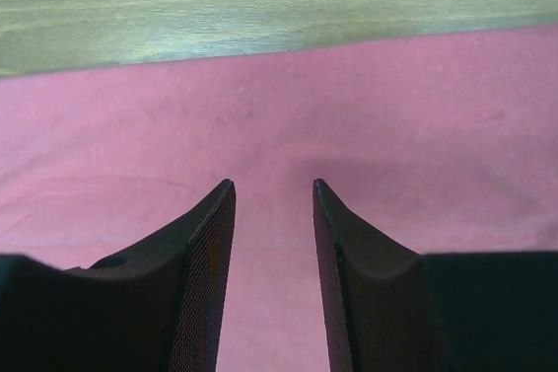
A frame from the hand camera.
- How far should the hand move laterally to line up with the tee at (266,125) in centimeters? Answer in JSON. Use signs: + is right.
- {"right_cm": -0.4}
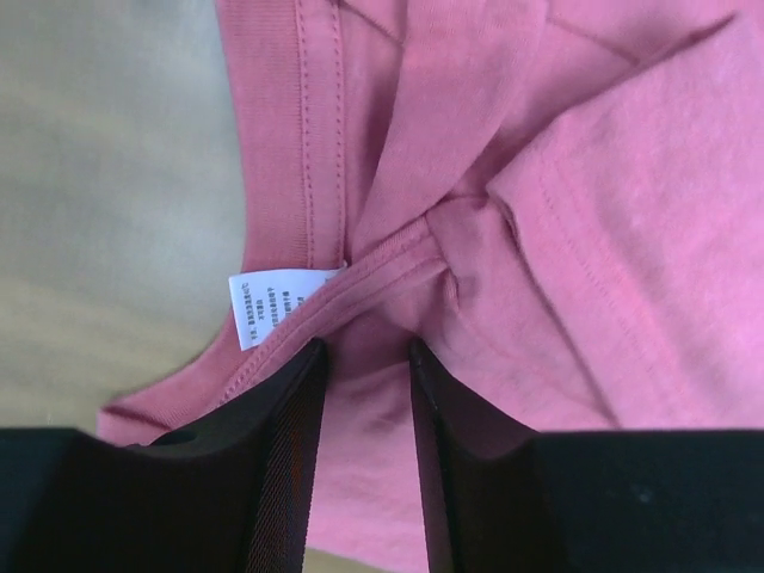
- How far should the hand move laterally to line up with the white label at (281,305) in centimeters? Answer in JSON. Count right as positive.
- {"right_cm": -2.6}
